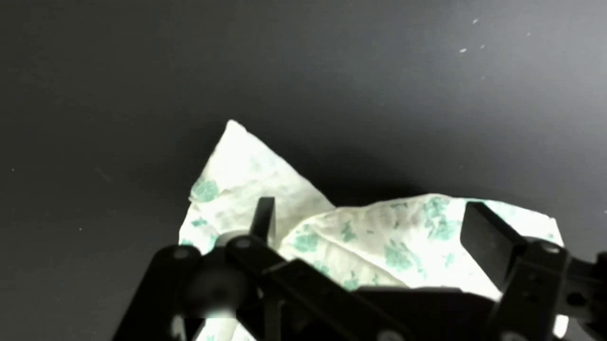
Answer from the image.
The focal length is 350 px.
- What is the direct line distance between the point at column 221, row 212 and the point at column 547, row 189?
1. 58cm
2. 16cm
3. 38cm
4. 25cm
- 2.
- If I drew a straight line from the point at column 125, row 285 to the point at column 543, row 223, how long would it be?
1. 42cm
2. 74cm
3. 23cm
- 3.
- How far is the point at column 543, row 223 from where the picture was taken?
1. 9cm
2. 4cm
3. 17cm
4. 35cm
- 3.
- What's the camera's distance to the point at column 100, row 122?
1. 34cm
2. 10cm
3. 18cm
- 3.
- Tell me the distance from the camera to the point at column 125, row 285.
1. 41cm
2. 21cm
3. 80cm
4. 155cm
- 2.
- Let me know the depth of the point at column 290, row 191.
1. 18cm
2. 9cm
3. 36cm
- 1.
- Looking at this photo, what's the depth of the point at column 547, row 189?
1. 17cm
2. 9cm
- 1.
